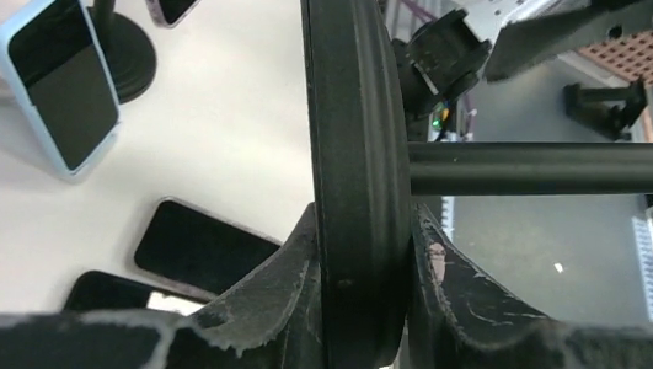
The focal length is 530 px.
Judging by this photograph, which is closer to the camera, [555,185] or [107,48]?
[555,185]

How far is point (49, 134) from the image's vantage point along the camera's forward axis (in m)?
0.419

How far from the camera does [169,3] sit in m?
0.425

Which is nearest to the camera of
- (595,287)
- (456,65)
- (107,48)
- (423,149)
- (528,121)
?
(423,149)

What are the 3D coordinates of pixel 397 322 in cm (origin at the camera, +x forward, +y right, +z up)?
(7.0, 0.9, -1.8)

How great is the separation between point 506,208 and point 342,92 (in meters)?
0.632

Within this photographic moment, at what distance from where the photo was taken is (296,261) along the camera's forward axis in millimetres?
101

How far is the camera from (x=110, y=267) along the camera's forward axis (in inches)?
18.59

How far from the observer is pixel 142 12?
591 mm

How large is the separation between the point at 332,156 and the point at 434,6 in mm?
781

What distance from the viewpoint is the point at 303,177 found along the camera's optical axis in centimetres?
58.7

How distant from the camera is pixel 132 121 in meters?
0.535

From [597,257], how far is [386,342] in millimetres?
783

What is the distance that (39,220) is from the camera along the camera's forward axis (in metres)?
0.467

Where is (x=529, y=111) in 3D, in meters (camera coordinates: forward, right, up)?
(0.799, 0.317, 0.114)

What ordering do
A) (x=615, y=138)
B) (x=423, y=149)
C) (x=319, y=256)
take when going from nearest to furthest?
1. (x=319, y=256)
2. (x=423, y=149)
3. (x=615, y=138)

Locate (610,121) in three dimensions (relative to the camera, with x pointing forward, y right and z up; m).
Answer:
(0.861, 0.486, 0.108)

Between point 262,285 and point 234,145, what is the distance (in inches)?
19.41

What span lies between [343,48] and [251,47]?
54.7 centimetres

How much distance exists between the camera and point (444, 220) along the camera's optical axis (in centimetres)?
63.9

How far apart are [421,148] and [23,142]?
0.441 m

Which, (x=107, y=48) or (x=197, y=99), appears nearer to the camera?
(x=107, y=48)

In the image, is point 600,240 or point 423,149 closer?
point 423,149
